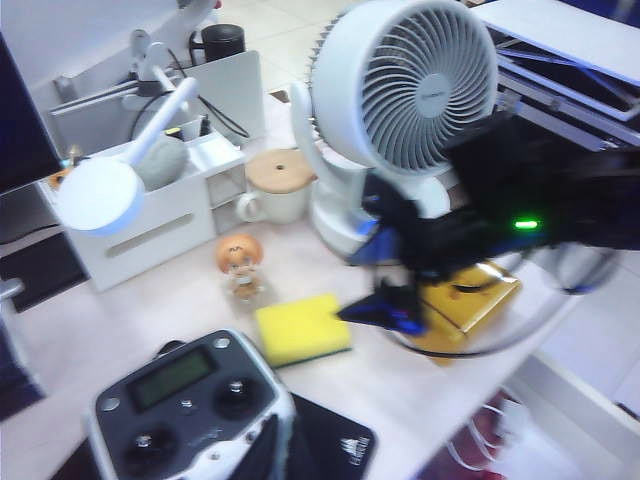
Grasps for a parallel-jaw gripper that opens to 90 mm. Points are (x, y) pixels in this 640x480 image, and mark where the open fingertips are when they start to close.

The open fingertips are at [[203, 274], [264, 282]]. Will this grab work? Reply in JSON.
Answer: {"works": false, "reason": "slips"}

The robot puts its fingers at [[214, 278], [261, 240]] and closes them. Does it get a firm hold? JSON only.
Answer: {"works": true}

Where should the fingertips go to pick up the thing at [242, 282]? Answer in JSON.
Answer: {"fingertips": [[206, 260], [272, 260]]}

